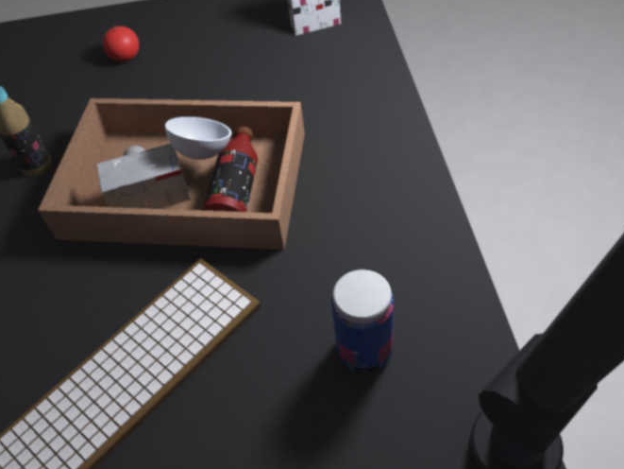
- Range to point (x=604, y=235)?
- 179.6 centimetres.
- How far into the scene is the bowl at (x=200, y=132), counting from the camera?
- 115.7 centimetres.
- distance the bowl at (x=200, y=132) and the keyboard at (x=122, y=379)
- 43.8 centimetres.
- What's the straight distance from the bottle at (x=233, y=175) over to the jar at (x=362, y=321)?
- 37.9 centimetres.
